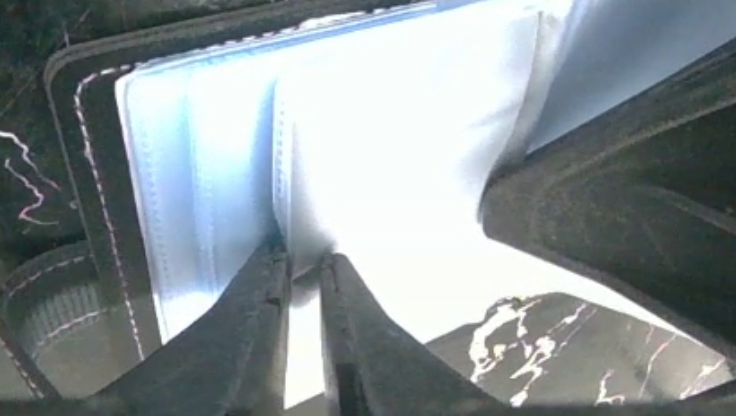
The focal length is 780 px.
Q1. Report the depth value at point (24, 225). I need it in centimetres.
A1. 13 centimeters.

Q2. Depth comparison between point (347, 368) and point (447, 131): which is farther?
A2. Point (447, 131).

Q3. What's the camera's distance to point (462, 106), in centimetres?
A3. 14 centimeters.

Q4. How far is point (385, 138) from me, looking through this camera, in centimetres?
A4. 14 centimeters.

